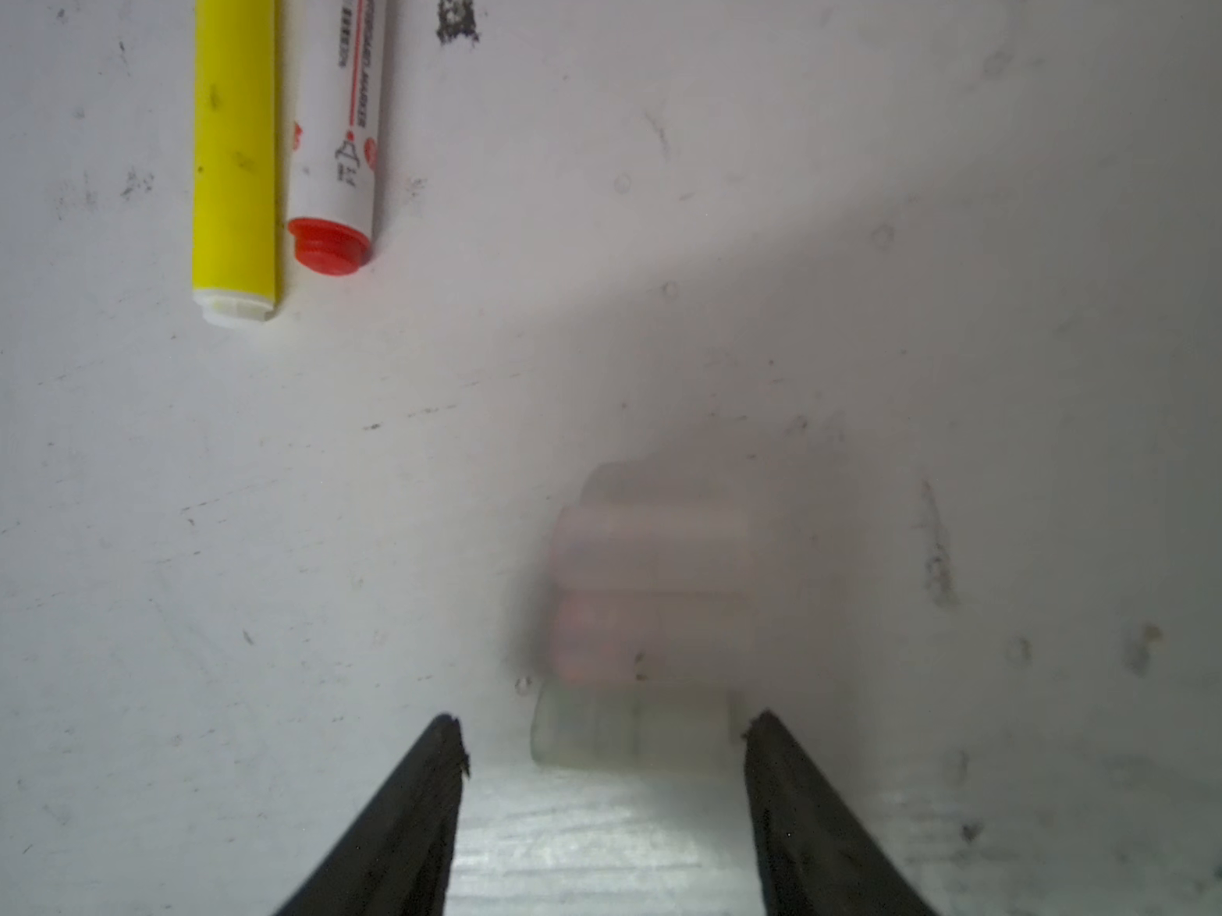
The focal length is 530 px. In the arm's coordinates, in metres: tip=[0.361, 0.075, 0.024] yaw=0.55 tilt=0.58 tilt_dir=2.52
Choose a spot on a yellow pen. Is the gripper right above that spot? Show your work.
Yellow pen: at (236, 221)
Spot straight below the gripper: (616, 709)
Offset right in the image ≈ -0.083 m
Offset up in the image ≈ 0.098 m
Image right, in the arm's axes = (cos(yaw), sin(yaw)) = (cos(0.55), sin(0.55)) = (0.853, 0.523)
Image up, in the arm's axes = (-sin(yaw), cos(yaw)) = (-0.523, 0.853)
Move = offset right · image right + offset up · image up = -0.083 · (0.853, 0.523) + 0.098 · (-0.523, 0.853) = (-0.122, 0.040) m
New position = tip + move = (0.361, 0.075) + (-0.122, 0.040) = (0.239, 0.115) m
Distance to move = √((-0.122)² + 0.040²) = 0.128 m
Lined up (within 0.02 m)? 0.128 ≥ 0.02, so no
